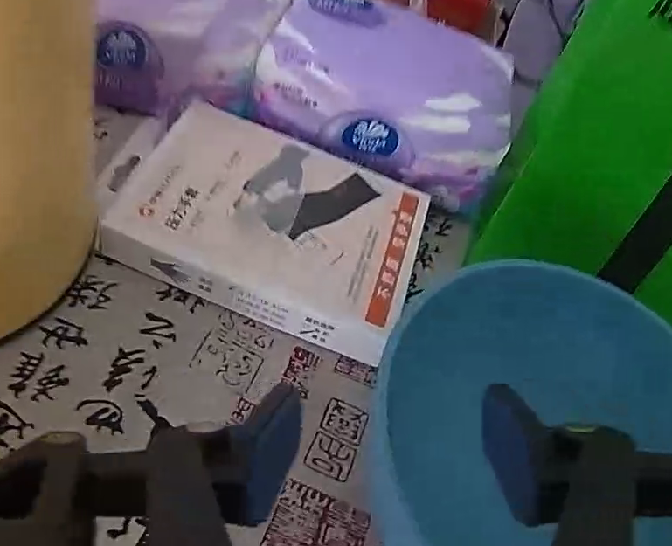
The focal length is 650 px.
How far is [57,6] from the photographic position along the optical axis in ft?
0.542

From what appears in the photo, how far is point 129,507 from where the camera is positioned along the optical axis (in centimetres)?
9.5

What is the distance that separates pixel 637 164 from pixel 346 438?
0.550 feet

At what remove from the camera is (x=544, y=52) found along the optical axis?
2.843 feet

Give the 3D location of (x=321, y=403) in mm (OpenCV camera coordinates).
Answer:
(-6, 52, 260)

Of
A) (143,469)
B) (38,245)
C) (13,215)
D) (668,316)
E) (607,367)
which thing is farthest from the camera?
(668,316)

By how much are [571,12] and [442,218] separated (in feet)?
2.092

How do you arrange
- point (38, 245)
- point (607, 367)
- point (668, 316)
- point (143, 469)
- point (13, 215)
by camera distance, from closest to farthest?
point (143, 469) < point (13, 215) < point (38, 245) < point (607, 367) < point (668, 316)

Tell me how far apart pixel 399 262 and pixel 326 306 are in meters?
0.045

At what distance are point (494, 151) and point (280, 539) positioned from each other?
20.9 cm

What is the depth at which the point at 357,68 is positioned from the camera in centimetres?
31.6

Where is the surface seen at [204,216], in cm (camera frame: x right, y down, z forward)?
(-5.8, -2.4, 28.0)

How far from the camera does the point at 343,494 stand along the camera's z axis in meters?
0.237

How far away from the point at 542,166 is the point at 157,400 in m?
0.189

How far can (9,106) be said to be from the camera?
171mm

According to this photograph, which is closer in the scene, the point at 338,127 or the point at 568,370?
the point at 568,370

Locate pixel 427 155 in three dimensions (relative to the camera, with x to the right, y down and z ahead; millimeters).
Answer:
(46, -60, 326)

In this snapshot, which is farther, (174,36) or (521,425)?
(174,36)

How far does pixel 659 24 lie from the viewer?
0.709 ft

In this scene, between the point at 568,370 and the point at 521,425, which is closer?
the point at 521,425

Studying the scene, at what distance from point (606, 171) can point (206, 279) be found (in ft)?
0.582

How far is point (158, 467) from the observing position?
8.9 centimetres

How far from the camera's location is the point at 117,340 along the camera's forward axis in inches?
9.88
